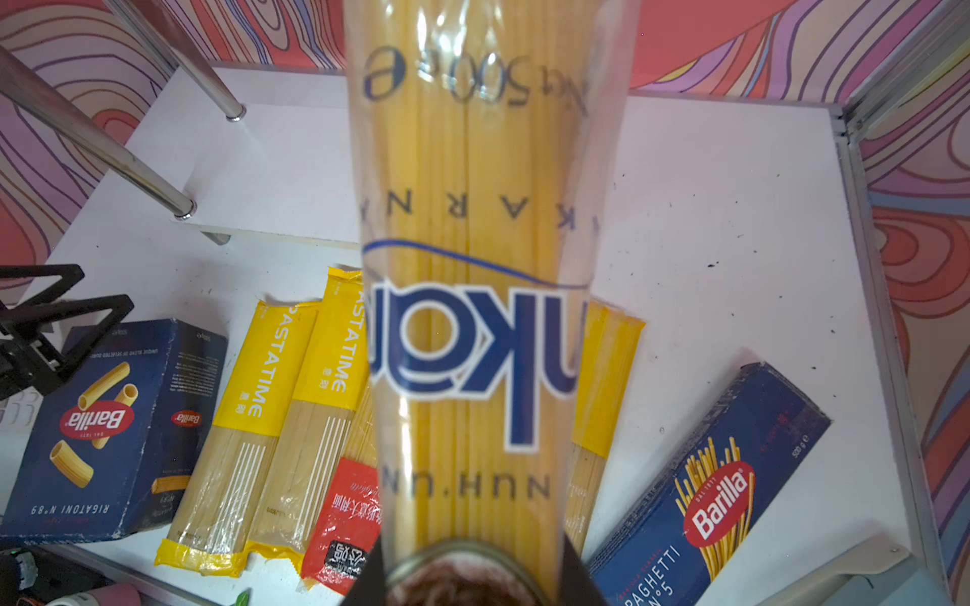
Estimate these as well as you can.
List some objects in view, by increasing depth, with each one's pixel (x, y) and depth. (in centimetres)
- blue spaghetti box: [684, 530], 29.2 cm
- blue rigatoni box: [113, 452], 34.0 cm
- yellow pasta package: [207, 534], 34.3 cm
- yellow pasta package: [611, 339], 36.8 cm
- yellow pasta package: [332, 381], 38.5 cm

